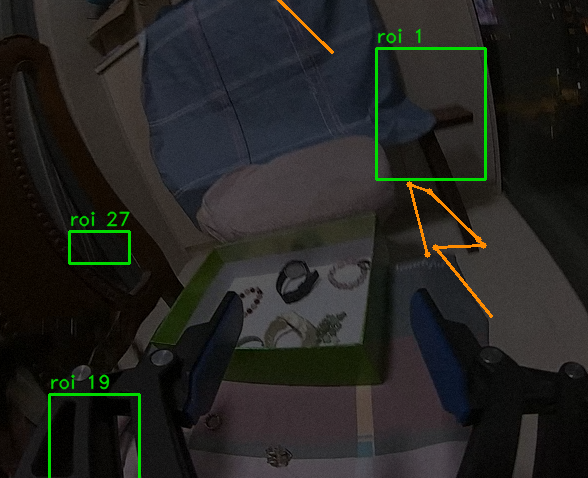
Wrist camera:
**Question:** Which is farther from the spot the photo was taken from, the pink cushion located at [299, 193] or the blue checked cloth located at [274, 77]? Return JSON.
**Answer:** {"value": "blue checked cloth"}

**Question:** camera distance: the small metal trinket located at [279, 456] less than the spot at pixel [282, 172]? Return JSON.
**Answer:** {"value": true}

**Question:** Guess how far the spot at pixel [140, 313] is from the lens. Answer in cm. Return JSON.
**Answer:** {"value_cm": 40.8}

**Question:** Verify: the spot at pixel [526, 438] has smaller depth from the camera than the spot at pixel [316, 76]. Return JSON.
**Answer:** {"value": true}

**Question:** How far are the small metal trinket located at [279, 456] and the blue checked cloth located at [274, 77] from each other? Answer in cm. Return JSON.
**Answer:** {"value_cm": 103.4}

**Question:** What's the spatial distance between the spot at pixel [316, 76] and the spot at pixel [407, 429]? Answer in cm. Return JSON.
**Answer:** {"value_cm": 100.7}

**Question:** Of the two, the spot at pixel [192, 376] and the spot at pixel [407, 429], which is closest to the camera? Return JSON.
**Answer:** {"value": "spot at pixel [192, 376]"}

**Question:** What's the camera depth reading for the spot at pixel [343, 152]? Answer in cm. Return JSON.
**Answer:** {"value_cm": 63.1}

